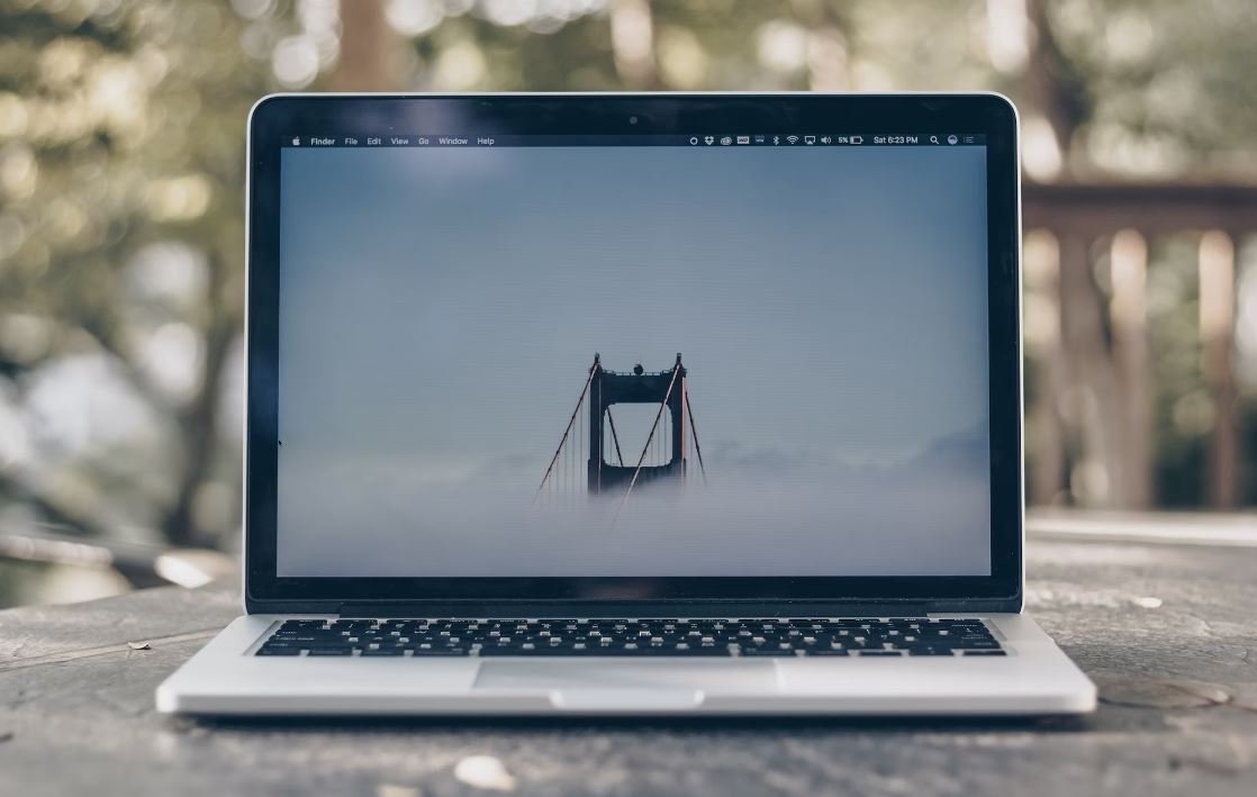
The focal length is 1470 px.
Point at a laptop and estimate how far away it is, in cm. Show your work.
Pixel: (635, 409)
Edges: (252, 415), (1019, 402)
Size in the image = sqrt((1019 - 252)**2 + (415 - 402)**2) = 767 px
Actual size ~ 31.0 cm
Depth = focal length * actual size / size in the image = 1470 * 31.0 / 767 = 59.4 cm
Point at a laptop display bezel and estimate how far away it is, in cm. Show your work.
Pixel: (627, 118)
Edges: (251, 338), (1018, 338)
Size in the image = 1018 - 251 = 767 px
Actual size ~ 31.0 cm
Depth = focal length * actual size / size in the image = 1470 * 31.0 / 767 = 59.4 cm
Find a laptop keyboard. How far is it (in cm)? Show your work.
Pixel: (634, 637)
Edges: (256, 652), (996, 643)
Size in the image = sqrt((996 - 256)**2 + (652 - 643)**2) = 740 px
Actual size ~ 27.3 cm
Depth = focal length * actual size / size in the image = 1470 * 27.3 / 740 = 54.2 cm
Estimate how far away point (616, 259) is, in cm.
60.4
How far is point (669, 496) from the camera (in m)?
0.595
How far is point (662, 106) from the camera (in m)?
0.609
